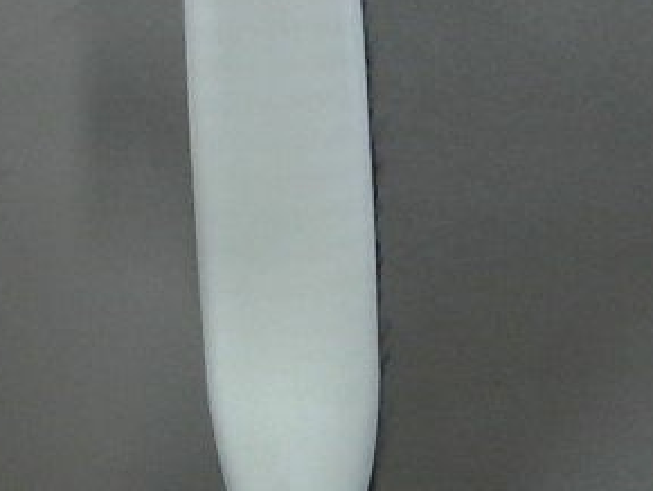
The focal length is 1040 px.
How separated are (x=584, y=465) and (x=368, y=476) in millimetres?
63

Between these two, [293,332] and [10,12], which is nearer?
[293,332]

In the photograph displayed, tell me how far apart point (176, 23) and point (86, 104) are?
0.03m

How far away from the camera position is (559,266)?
0.28 m

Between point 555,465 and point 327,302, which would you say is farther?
point 555,465

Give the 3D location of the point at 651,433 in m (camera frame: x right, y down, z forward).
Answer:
(0.085, 0.049, 0.278)

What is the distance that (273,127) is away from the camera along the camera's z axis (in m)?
0.23

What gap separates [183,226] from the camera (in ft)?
0.93

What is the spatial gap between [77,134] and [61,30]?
0.03 meters

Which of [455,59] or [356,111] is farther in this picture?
[455,59]

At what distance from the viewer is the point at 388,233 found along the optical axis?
0.28 m

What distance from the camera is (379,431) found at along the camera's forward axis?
28.4 centimetres

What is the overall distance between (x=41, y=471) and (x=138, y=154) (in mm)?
92

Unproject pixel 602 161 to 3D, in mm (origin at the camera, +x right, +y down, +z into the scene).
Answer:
(72, -22, 272)

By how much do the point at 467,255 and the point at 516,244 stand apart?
1.3cm

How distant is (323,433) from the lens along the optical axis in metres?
0.24

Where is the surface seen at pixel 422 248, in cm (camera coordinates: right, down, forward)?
(2.5, 0.1, 27.9)

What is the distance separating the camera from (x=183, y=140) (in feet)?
0.93

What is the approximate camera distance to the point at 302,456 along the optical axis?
242 mm

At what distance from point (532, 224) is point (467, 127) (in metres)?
0.03

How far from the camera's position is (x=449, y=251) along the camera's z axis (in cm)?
27.8
